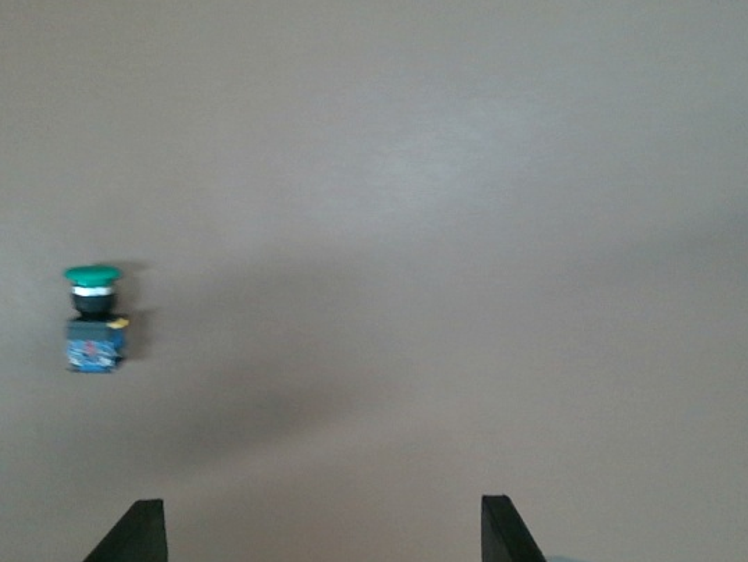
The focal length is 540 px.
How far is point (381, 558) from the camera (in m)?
0.471
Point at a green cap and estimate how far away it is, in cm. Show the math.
Pixel: (95, 274)
Edge pixels: (66, 276), (120, 276)
Apparent size = 120 - 66 = 54 px
Physical size ≈ 3.9 cm
Depth = focal length × physical size / apparent size = 540 × 3.9 / 54 = 39.0 cm
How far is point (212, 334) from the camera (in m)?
0.433
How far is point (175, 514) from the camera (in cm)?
45.6
